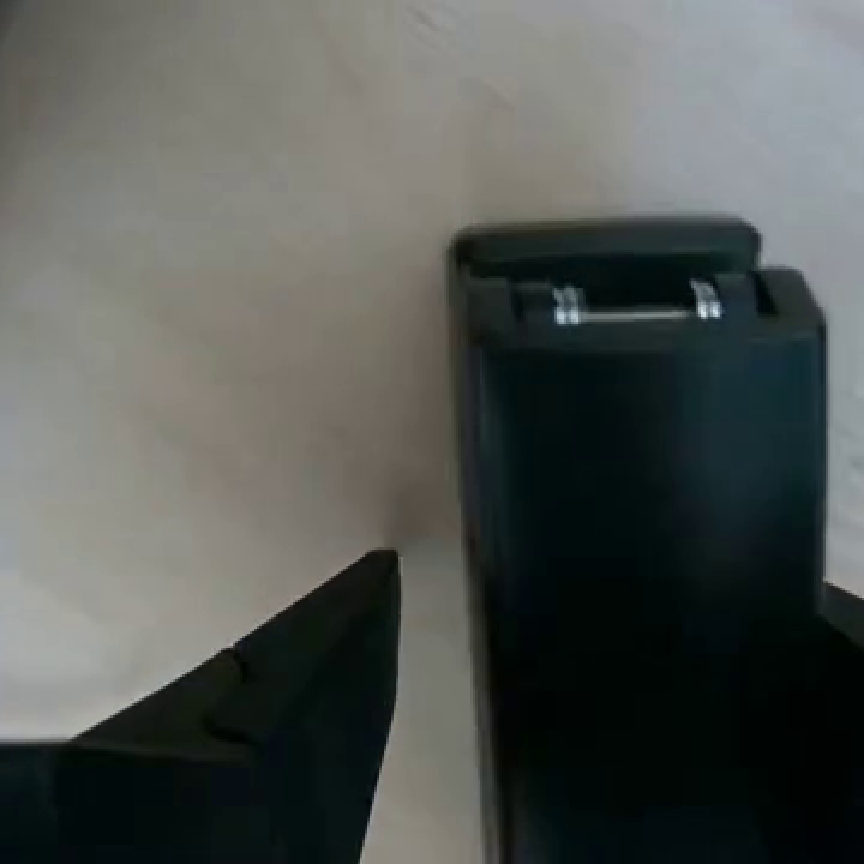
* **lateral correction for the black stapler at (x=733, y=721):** 1.6 cm right
